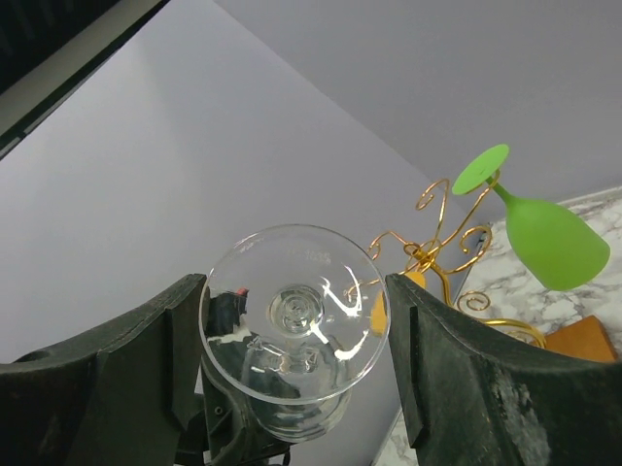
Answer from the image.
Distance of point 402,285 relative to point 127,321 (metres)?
0.083 m
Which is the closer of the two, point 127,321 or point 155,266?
point 127,321
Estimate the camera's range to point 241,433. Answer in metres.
0.269 m
